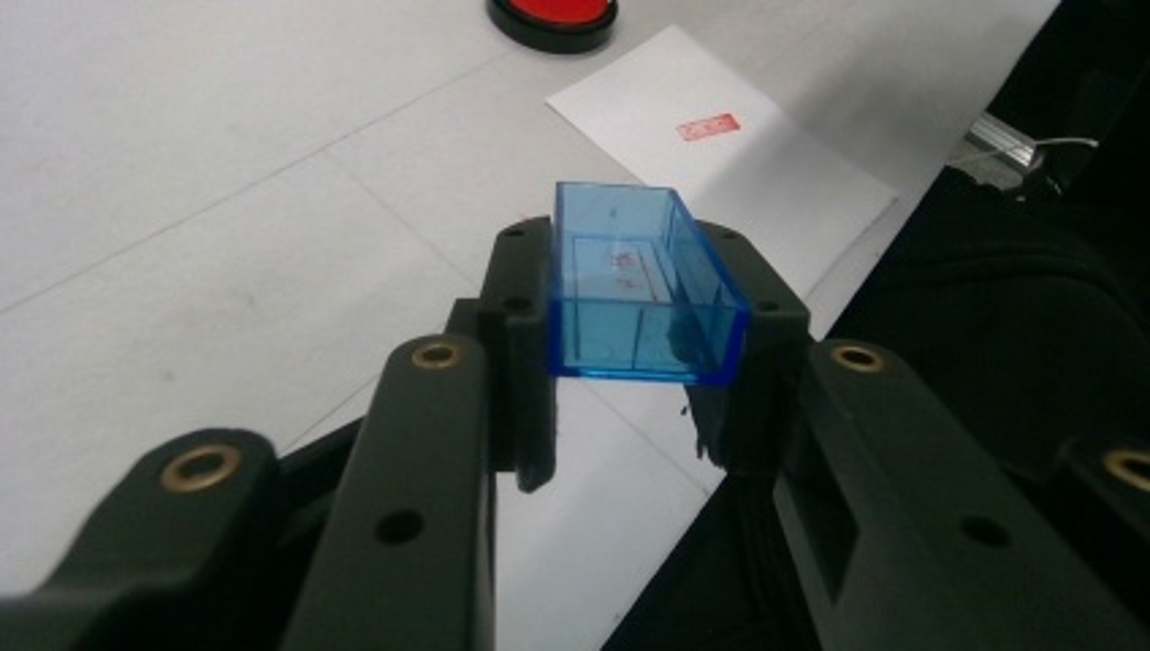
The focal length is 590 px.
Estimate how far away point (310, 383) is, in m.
0.189
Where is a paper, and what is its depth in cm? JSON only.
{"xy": [673, 115], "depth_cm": 29.4}
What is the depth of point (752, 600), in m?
0.245
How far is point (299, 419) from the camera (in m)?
0.183
